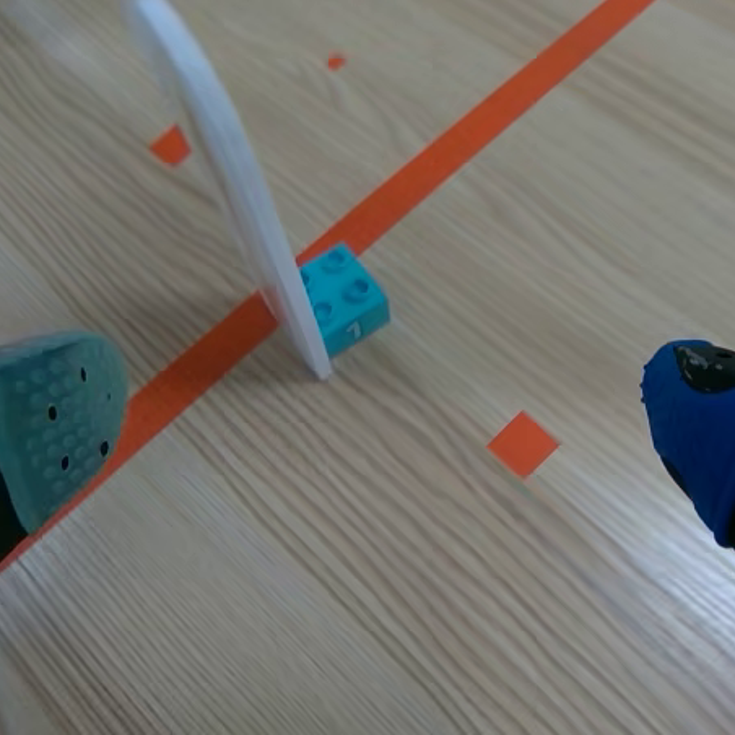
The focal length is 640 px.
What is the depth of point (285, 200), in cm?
28.8
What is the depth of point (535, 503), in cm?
22.8
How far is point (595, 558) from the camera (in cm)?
21.9
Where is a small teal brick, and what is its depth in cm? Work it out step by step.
Pixel: (343, 300)
Edge pixels: (316, 257), (364, 337)
Size in pixels = √((364 − 316)² + (337 − 257)²) = 93 px
Actual size ≈ 3.7 cm
Depth = focal length × actual size ÷ size in pixels = 640 × 3.7 ÷ 93 = 25.5 cm
